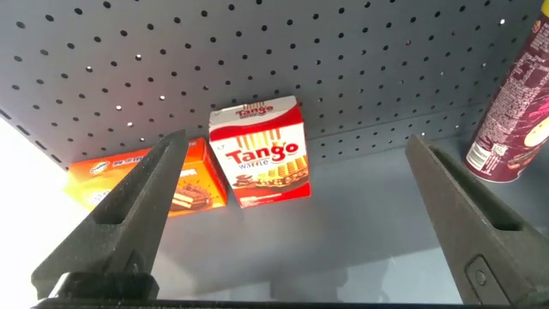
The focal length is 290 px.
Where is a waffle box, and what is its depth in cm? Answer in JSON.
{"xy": [256, 130], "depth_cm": 29.0}
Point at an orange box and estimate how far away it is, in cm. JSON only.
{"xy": [96, 174], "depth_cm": 33.0}
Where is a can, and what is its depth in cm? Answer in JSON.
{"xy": [511, 136], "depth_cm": 30.5}
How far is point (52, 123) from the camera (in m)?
0.304
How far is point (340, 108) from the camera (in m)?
0.356
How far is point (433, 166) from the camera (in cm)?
10.2
